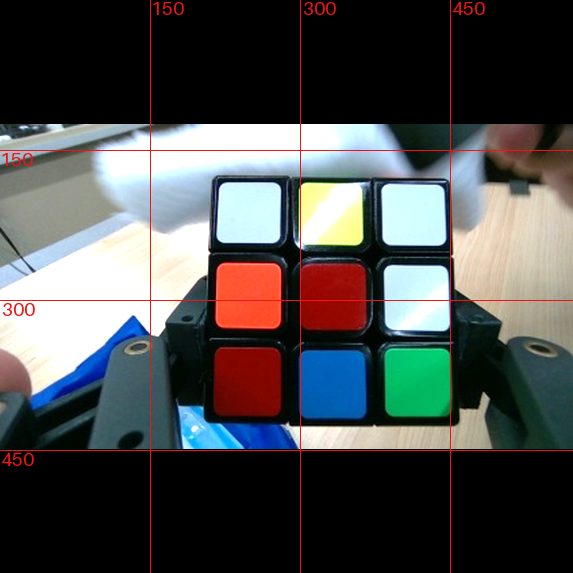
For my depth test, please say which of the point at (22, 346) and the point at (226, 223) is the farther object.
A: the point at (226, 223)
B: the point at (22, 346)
B
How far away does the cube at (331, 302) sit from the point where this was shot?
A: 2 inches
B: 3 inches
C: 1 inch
B
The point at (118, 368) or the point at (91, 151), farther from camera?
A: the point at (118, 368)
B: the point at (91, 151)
B
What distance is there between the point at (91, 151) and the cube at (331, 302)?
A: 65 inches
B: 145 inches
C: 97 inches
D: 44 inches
A
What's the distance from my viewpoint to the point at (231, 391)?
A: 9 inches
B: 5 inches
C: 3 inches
C
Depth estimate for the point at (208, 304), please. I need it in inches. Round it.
3 inches
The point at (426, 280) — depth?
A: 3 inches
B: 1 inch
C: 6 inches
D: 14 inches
A
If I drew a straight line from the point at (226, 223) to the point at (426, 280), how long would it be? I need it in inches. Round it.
2 inches
